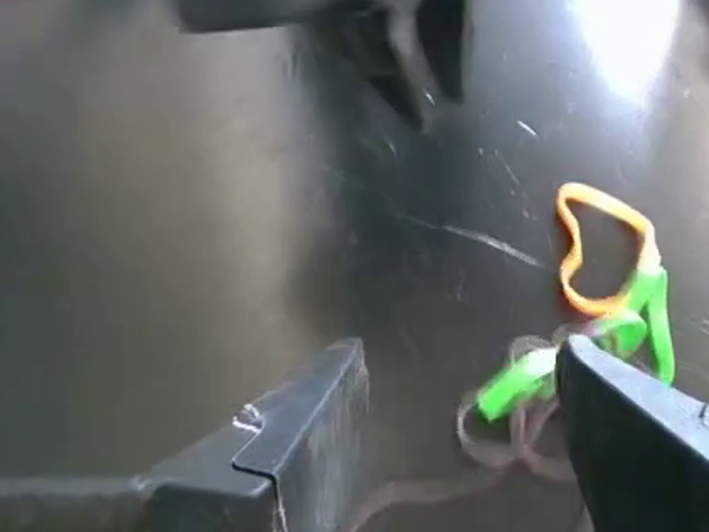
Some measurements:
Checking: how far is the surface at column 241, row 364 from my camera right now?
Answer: 23.2cm
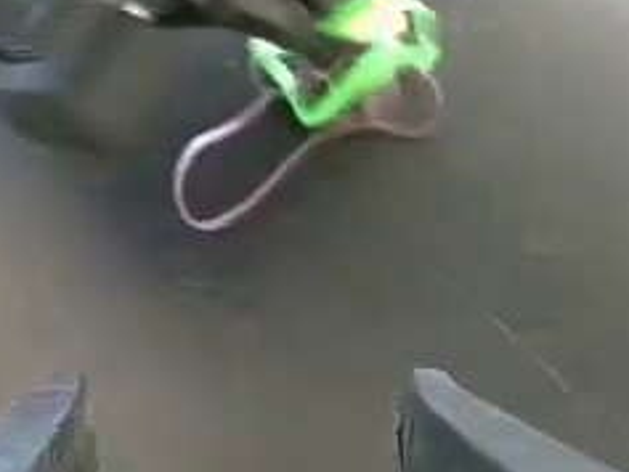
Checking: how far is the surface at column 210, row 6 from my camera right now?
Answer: 26.8cm
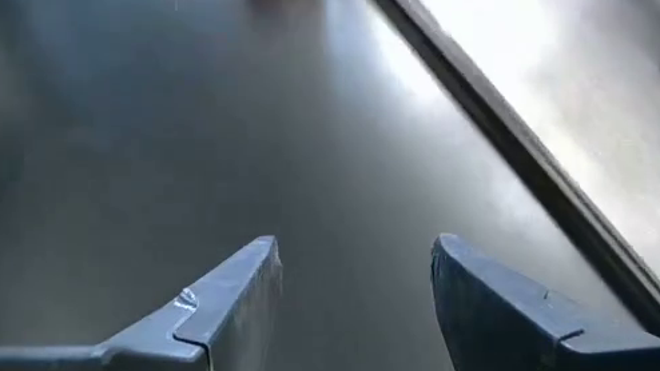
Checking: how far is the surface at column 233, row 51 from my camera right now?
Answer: 40.1cm
